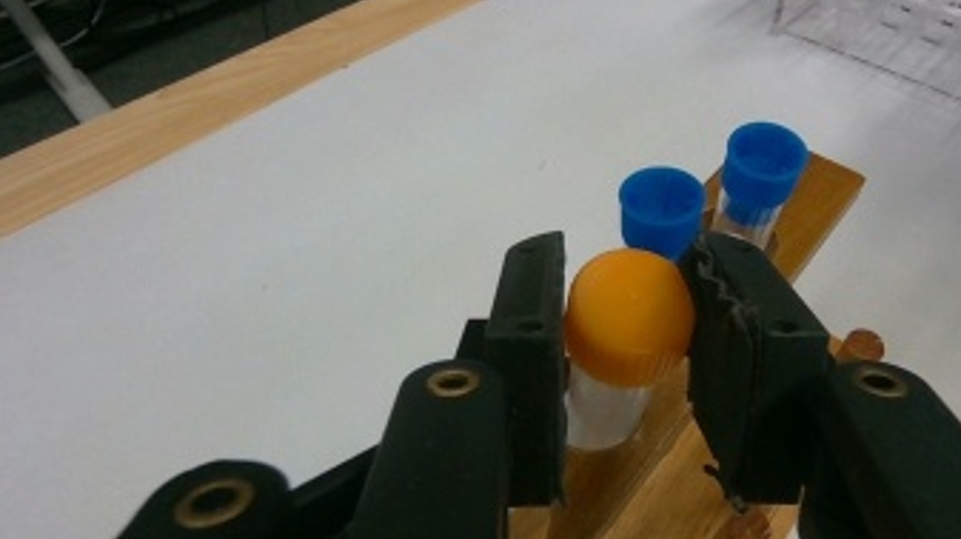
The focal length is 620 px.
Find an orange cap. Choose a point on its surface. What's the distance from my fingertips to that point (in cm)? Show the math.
Where the fingertips would meet: pixel (623, 307), depth ≈ 11.4 cm
Orange cap: pixel (631, 315), depth ≈ 8.6 cm
Forward = object depth - fingertip depth = 8.6 - 11.4 = -2.8 cm
Right of the fingertips ≈ -0.1 cm
Down from the fingertips ≈ -0.1 cm
Total distance = sqrt(forward^2 + right^2 + down^2) = sqrt((-2.8)^2 + (-0.1)^2 + (-0.1)^2) = 2.8 cm
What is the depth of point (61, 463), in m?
0.21
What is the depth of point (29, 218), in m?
0.31
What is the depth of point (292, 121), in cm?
33.1
